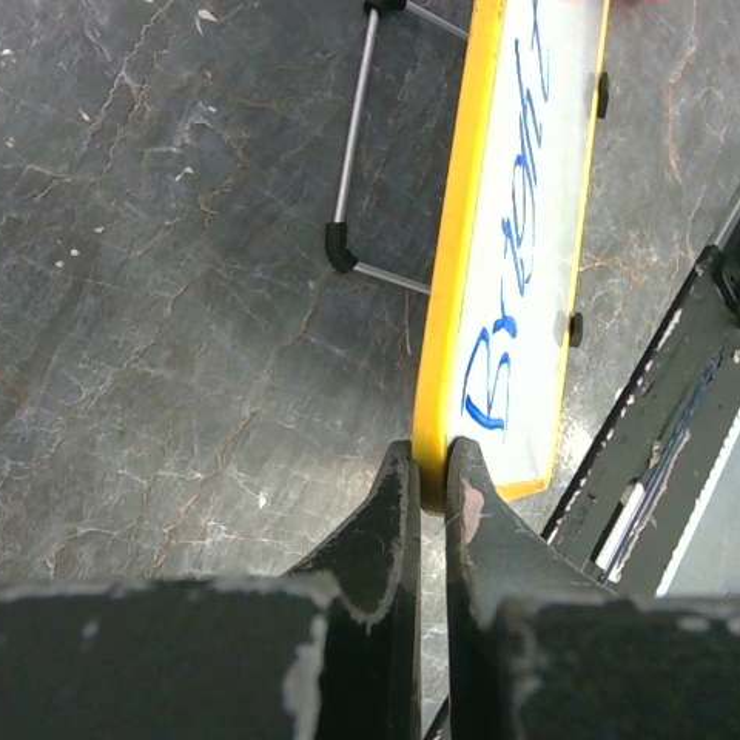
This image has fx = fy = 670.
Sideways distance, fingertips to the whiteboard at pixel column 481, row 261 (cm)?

Right: 1.0cm.

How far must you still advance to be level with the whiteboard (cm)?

Around 2.8cm.

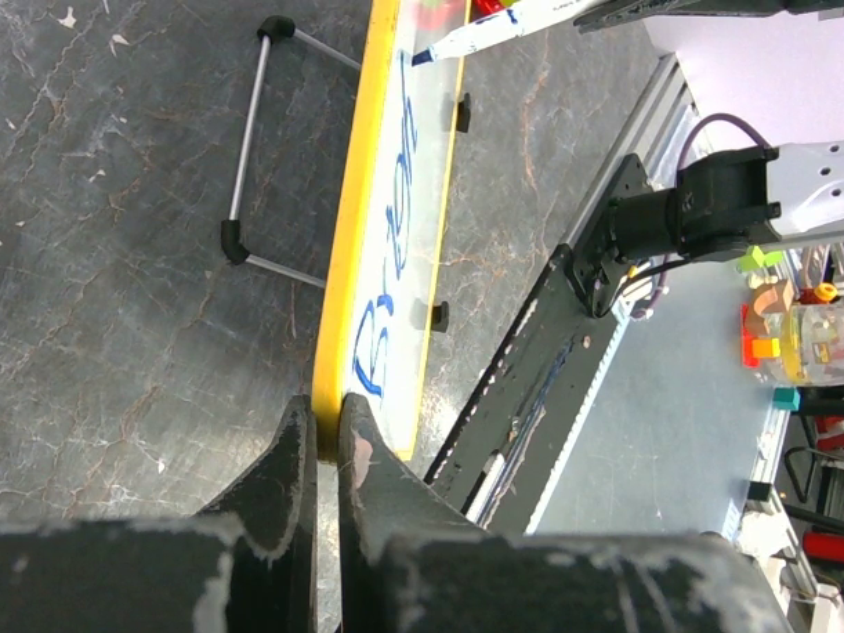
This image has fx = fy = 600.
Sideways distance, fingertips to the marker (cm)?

Right: 4.6cm.

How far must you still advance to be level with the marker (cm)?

Around 10.5cm.

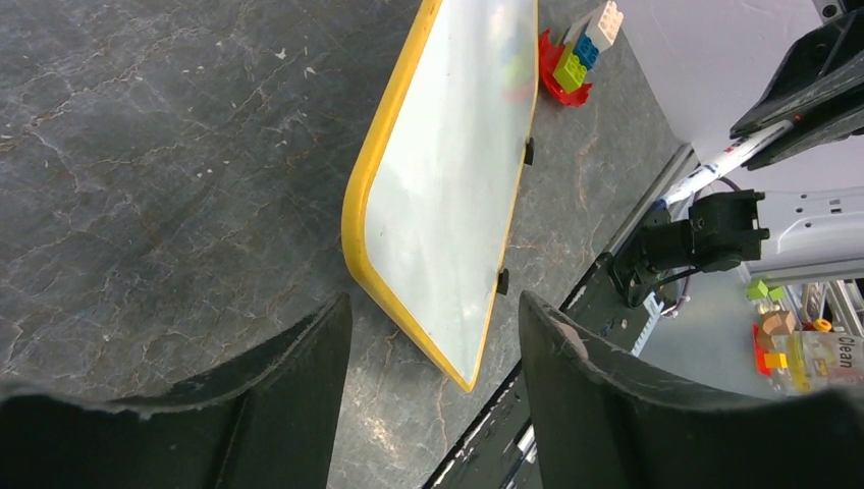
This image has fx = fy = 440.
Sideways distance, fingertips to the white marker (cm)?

Right: 14.5cm.

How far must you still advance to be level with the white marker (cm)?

Around 8.1cm.

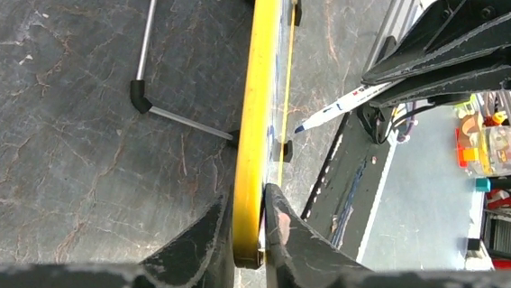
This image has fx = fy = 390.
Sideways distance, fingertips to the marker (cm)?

Right: 6.7cm.

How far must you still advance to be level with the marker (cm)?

Around 10.3cm.

